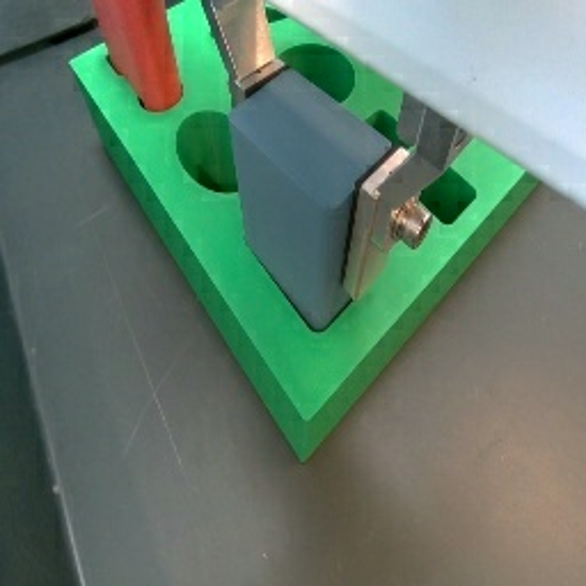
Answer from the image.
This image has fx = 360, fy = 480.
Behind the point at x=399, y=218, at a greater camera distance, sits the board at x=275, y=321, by 4 centimetres.
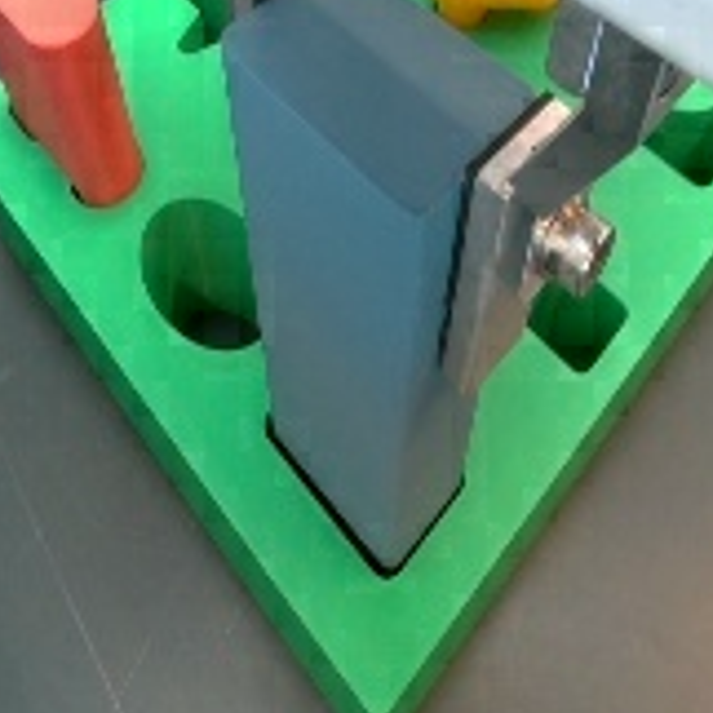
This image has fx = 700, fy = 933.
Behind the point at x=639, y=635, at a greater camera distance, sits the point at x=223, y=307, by 5 centimetres.
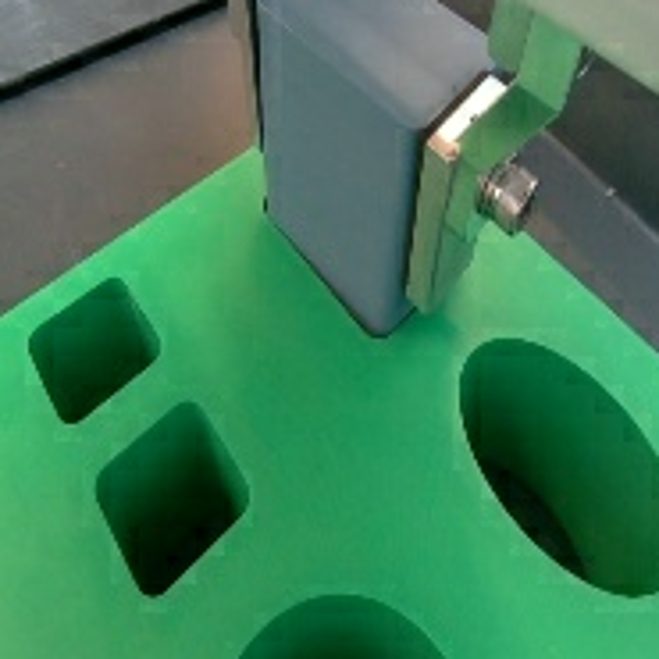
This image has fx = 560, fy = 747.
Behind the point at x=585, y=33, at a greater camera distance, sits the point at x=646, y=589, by 6 centimetres.
